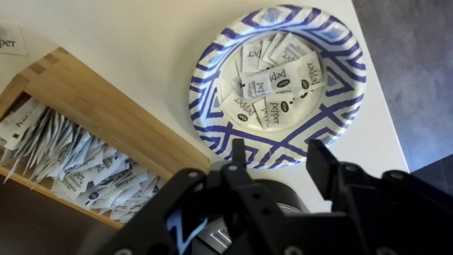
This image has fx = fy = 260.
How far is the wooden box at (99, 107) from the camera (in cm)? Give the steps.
Real size ≈ 14.1 cm
Opposite edges: (13, 77), (181, 137)
Size in the image = √((181 − 13)² + (137 − 77)²) = 178 px
Depth = focal length × real size ÷ size in the image = 260 × 14.1 ÷ 178 = 20.6 cm
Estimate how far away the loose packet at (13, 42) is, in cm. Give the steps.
Real size ≈ 2.5 cm
Opposite edges: (13, 23), (13, 55)
Size in the image = 55 − 23 = 32 px
Depth = focal length × real size ÷ size in the image = 260 × 2.5 ÷ 32 = 20.3 cm
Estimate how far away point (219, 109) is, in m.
0.248
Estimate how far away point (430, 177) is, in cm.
145.9
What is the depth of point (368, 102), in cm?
26.5
